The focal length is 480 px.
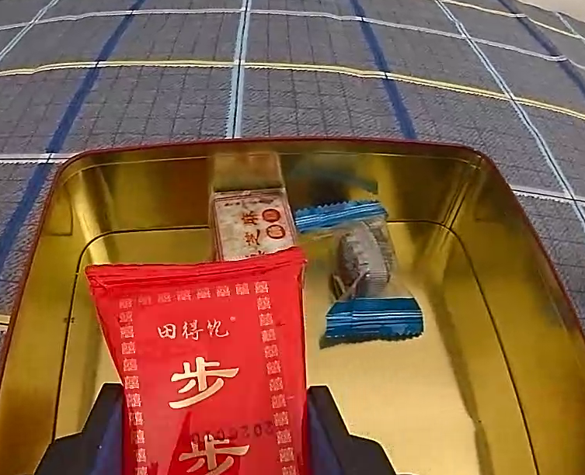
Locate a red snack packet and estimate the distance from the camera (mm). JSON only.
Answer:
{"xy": [220, 447], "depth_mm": 104}

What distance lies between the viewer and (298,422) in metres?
0.109

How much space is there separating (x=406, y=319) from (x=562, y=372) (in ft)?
0.218

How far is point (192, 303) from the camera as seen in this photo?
0.119 metres

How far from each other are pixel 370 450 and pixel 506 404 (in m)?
0.108

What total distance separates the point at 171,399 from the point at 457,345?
0.127 meters

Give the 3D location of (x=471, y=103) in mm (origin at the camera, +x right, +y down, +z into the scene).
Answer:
(132, -97, 321)

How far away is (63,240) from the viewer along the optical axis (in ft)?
0.531

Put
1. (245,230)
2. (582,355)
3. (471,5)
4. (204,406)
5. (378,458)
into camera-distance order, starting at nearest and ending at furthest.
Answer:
(378,458)
(204,406)
(582,355)
(245,230)
(471,5)

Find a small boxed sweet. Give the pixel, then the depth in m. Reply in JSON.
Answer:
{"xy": [249, 222], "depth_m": 0.185}

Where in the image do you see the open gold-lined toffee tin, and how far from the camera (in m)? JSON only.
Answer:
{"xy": [569, 338], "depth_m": 0.140}

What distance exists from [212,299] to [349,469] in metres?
0.057

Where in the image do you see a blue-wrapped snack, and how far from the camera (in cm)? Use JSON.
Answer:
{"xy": [363, 268], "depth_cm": 18.0}

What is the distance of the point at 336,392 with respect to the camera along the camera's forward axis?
0.557 ft

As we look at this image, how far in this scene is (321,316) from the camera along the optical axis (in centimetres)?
19.1

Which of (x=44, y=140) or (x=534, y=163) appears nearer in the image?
(x=44, y=140)

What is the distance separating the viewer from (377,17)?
0.414 m

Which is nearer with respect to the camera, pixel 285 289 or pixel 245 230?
pixel 285 289

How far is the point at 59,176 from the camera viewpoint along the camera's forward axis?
6.30 inches

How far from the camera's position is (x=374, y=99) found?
30.6 cm

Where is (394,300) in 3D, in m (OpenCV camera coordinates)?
(0.040, 0.024, 0.184)
